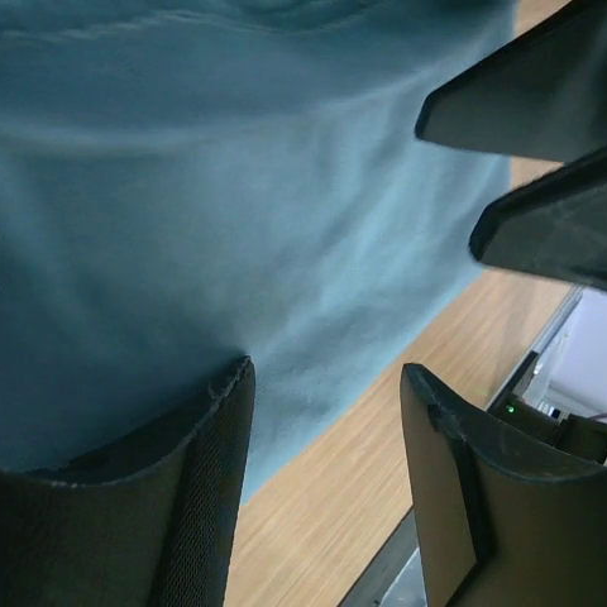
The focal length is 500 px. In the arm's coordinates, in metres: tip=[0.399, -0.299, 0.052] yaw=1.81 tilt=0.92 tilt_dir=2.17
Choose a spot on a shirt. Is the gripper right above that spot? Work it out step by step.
Shirt: at (163, 202)
Spot straight below the gripper: (287, 344)
Error right in the image ≈ -0.033 m
Error up in the image ≈ 0.059 m
Image right, in the arm's axes = (cos(yaw), sin(yaw)) = (cos(1.81), sin(1.81)) = (-0.237, 0.972)
Image up, in the arm's axes = (-sin(yaw), cos(yaw)) = (-0.972, -0.237)
Move = error right × image right + error up × image up = -0.033 × (-0.237, 0.972) + 0.059 × (-0.972, -0.237) = (-0.050, -0.046) m
Target = tip + move = (0.399, -0.299) + (-0.050, -0.046) = (0.349, -0.345) m
Length of the move = √((-0.050)² + (-0.046)²) = 0.068 m
Lined up (within 0.02 m)? 0.068 ≥ 0.02, so no
